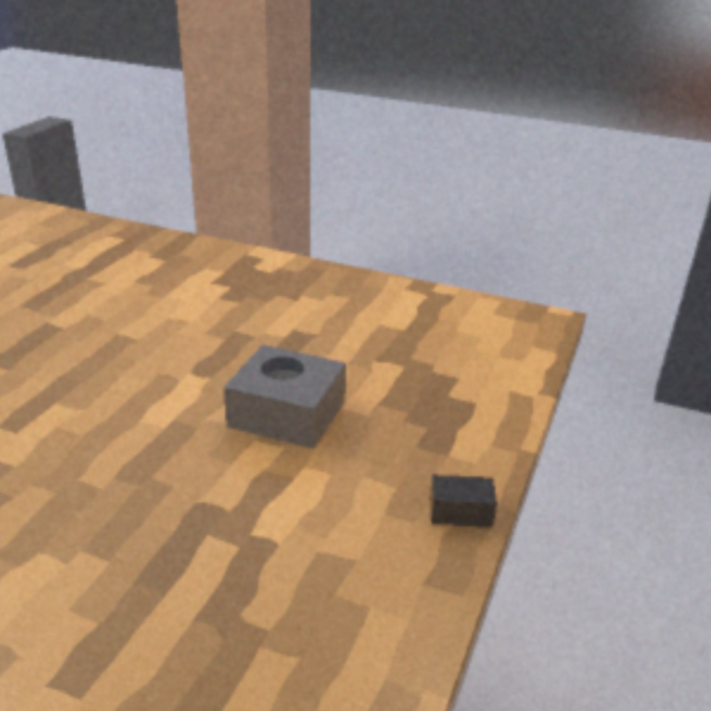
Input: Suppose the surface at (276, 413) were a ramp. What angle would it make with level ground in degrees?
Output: 89 degrees
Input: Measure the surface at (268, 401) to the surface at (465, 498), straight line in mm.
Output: 182 millimeters
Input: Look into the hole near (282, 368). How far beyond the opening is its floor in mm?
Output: 13 millimeters
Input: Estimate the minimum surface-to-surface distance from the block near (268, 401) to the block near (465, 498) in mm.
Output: 108 millimeters
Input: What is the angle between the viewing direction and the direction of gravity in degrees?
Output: 59 degrees
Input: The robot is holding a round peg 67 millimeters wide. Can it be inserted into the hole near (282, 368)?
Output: no
